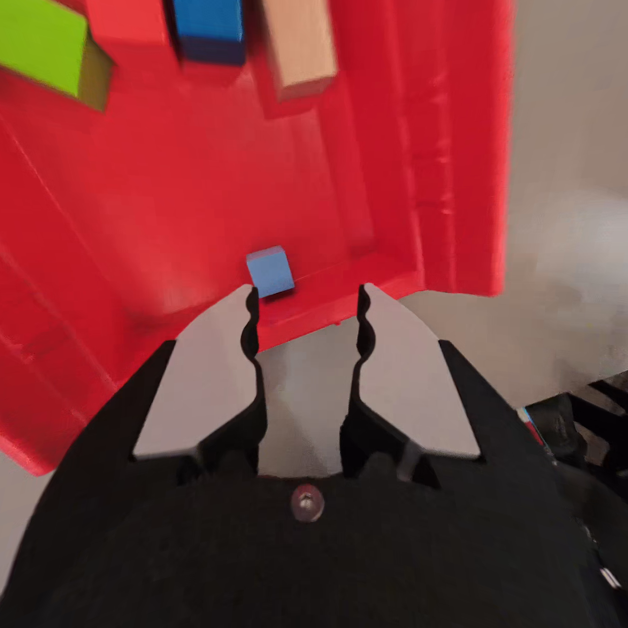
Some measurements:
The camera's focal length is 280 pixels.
(1) Identify whichever of the spot at (352, 27) and the spot at (361, 246) lies farther from the camera.
Solution: The spot at (361, 246)
(2) Report the point-to-point distance between the spot at (361, 246) and the spot at (179, 91). [meters]
Solution: Approx. 0.146 meters
(3) Range to the spot at (16, 328) in meters?
Solution: Approx. 0.116 meters
(4) In terms of distance from the camera, does the spot at (491, 41) exceed the spot at (179, 91)?
Solution: No
(5) Please verify whether the lens is less than 0.05 meters from the spot at (212, 312).
Solution: No
(6) Estimate the distance between the camera and the spot at (40, 468). [meters]
Solution: Approx. 0.110 meters
